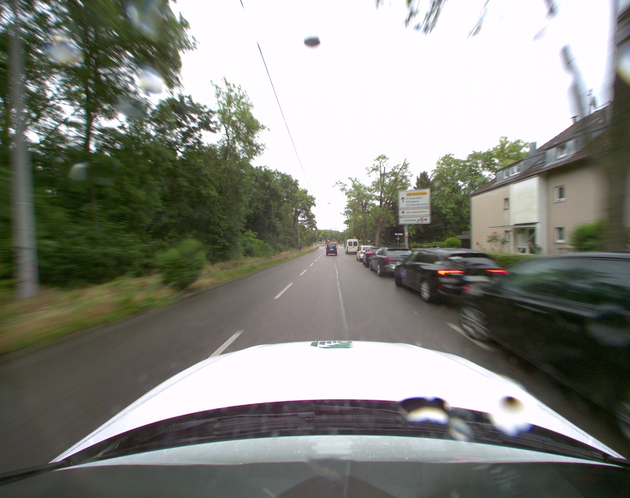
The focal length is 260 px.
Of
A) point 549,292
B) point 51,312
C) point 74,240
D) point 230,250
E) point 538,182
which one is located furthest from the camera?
point 230,250

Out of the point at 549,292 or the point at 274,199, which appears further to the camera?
the point at 274,199

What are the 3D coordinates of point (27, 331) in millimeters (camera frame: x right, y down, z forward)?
(-4839, 1372, 4601)

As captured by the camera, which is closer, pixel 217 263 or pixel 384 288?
pixel 384 288

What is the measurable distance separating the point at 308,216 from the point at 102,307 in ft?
235

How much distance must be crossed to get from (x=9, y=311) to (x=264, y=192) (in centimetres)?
3924

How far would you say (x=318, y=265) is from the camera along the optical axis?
19.7 meters

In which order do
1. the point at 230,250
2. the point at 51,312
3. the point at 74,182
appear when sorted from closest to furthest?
the point at 51,312 < the point at 74,182 < the point at 230,250

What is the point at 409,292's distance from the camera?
316 inches

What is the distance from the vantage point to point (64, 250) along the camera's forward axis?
1111cm

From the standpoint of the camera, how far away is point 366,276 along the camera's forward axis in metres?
12.1

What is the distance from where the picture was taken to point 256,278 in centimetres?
1282

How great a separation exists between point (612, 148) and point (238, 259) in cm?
2537

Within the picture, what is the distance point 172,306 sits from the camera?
8111 mm

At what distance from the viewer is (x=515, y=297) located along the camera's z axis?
310cm

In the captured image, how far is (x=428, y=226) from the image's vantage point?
3559cm

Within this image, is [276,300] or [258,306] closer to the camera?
[258,306]

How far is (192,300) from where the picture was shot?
8.40m

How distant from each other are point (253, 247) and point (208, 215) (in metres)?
12.6

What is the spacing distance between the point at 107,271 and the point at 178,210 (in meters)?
6.64

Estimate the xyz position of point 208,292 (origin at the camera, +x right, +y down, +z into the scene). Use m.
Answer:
(-3.80, 1.54, 9.41)

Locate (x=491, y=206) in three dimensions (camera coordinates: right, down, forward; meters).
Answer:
(16.00, -3.80, 22.21)

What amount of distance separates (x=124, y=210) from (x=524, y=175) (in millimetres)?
26899
